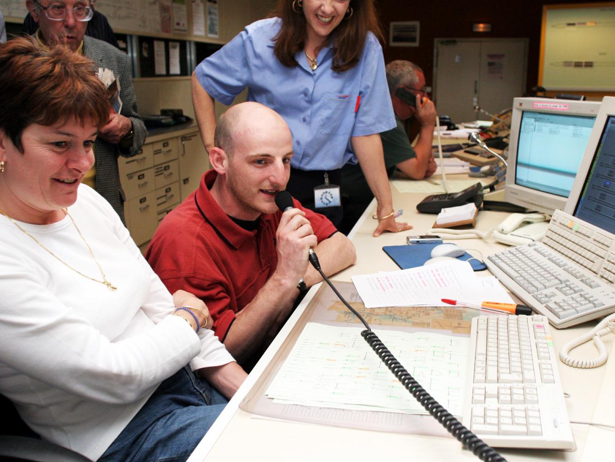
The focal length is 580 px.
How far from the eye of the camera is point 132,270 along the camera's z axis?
1.19m

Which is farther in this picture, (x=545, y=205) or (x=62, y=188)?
(x=545, y=205)

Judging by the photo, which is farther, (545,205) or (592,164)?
(545,205)

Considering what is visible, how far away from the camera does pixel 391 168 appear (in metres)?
2.96

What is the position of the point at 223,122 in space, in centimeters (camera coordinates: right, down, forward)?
(-22, -29, 152)

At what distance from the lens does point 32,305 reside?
0.88 m

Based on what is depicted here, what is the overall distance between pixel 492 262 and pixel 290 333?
0.66 metres

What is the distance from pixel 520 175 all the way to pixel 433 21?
5948mm

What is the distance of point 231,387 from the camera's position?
4.00ft

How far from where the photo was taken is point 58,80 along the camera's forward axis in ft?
3.18

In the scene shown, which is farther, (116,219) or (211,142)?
(211,142)

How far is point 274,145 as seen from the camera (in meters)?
1.47

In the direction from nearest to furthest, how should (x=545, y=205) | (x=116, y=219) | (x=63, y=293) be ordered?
1. (x=63, y=293)
2. (x=116, y=219)
3. (x=545, y=205)

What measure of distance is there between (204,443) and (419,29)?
7.37 meters

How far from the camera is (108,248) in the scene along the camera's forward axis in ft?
3.91

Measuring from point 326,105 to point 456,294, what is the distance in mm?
933

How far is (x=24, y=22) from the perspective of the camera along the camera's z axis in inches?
104

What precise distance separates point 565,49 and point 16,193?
21.7ft

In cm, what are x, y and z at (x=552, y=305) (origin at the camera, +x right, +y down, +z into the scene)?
(53, 16, 124)

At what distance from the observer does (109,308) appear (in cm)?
107

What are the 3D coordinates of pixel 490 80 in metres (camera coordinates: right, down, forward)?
(2.35, -1.94, 7.36)

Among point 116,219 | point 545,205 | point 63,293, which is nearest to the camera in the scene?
point 63,293

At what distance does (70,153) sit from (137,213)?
2847 millimetres
